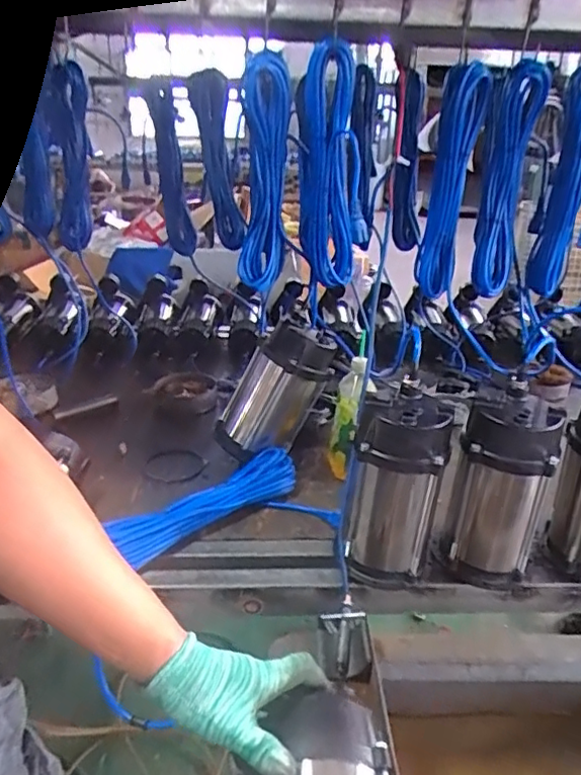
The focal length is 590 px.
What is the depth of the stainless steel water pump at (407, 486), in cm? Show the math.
Opposite edges: (412, 391), (393, 585)
Actual span ≈ 26.9 cm
Span in pixels = √((412 − 393)² + (585 − 391)²) = 195 px
Depth = focal length × actual span / span in pixels = 590 × 26.9 / 195 = 81.4 cm
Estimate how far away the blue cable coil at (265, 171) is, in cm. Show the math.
Opposite edges: (268, 48), (262, 296)
Actual span ≈ 39.2 cm
Span in pixels = √((268 − 262)² + (296 − 48)²) = 248 px
Depth = focal length × actual span / span in pixels = 590 × 39.2 / 248 = 93.3 cm
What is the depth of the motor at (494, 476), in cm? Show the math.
Opposite edges: (522, 391), (483, 583)
Actual span ≈ 27.5 cm
Span in pixels = √((522 − 483)² + (583 − 391)²) = 196 px
Depth = focal length × actual span / span in pixels = 590 × 27.5 / 196 = 82.8 cm
